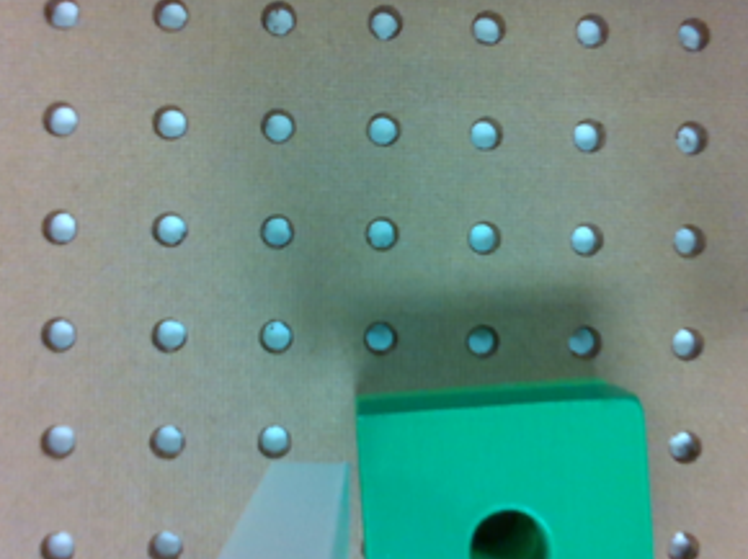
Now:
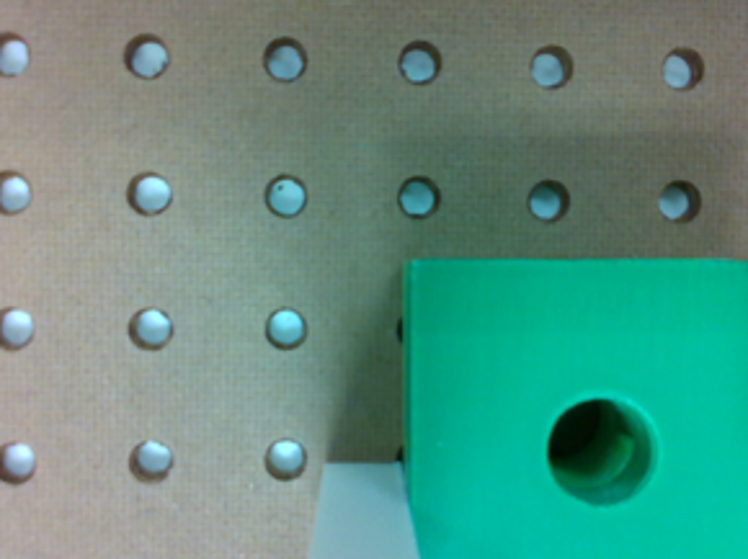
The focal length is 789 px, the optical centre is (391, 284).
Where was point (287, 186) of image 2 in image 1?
[277, 327]
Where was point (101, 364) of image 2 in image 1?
[128, 470]
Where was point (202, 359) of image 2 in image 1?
[207, 466]
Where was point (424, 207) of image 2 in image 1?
[385, 343]
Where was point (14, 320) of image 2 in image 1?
[59, 433]
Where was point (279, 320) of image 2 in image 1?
[269, 435]
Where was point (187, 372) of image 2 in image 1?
[195, 476]
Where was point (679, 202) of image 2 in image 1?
[586, 340]
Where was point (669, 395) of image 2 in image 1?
[562, 509]
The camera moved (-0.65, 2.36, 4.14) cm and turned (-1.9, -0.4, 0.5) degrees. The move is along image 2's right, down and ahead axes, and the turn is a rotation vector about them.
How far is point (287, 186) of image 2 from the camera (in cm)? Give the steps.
Same point in image 1: (277, 327)
Lens distortion: small
Without the rotation = (277, 327) rotated by (1.9, 0.4, -0.5) degrees = (283, 302)
Disparity in y = 302 - 186 = 116 px
Pixels from centre = 302 - 284 = 18 px
Depth = (focal length · move down - pixels from centre · move ahead) / disparity = (789 · 2.36 - 18 · 4.14) / 116 = (1862.04 - 74.52) / 116 = 1787.52 / 116 = 15.4 cm
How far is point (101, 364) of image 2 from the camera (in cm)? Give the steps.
Same point in image 1: (128, 470)
Lens distortion: small
Without the rotation = (128, 470) rotated by (1.9, 0.4, -0.5) degrees = (137, 444)
Disparity in y = 444 - 364 = 80 px
Pixels from centre = 444 - 284 = 160 px
Depth = (focal length · move down - pixels from centre · move ahead) / disparity = (789 · 2.36 - 160 · 4.14) / 80 = (1862.04 - 662.4) / 80 = 1199.64 / 80 = 15.0 cm
